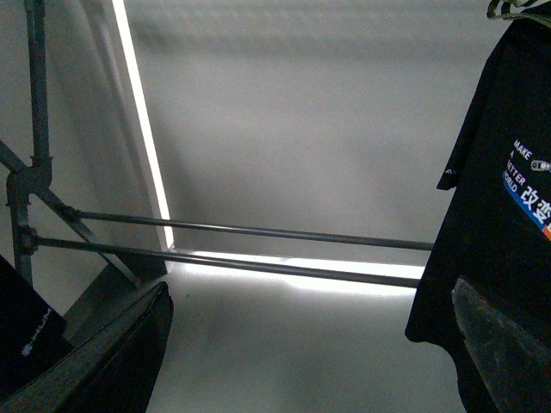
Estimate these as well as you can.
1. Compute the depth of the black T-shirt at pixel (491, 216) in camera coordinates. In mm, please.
631 mm
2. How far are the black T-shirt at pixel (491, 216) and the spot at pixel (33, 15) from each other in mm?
1379 mm
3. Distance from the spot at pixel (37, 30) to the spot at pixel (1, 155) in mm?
415 mm
